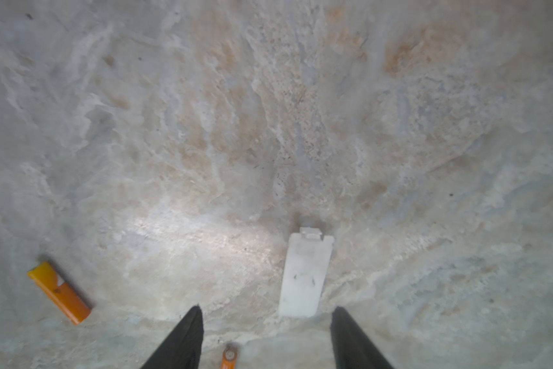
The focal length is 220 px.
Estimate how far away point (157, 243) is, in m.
0.133
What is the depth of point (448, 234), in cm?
12.5
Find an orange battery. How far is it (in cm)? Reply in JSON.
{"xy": [42, 274], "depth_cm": 13.3}
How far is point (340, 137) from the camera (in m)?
0.110
